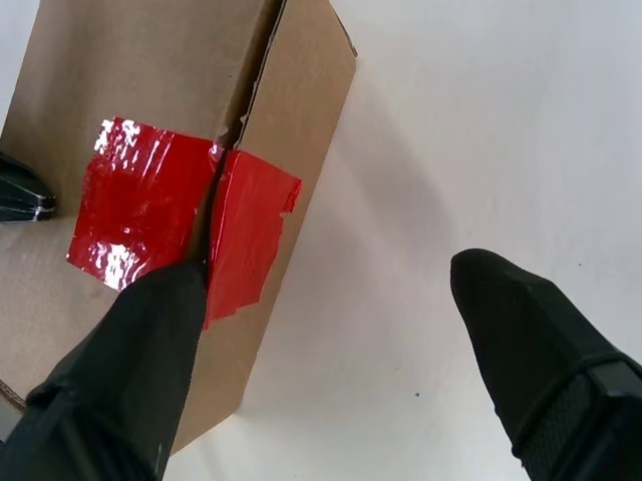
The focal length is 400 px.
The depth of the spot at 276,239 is 13.7cm.
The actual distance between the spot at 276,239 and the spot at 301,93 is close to 4.9cm.
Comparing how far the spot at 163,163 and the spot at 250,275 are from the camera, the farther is the spot at 250,275.
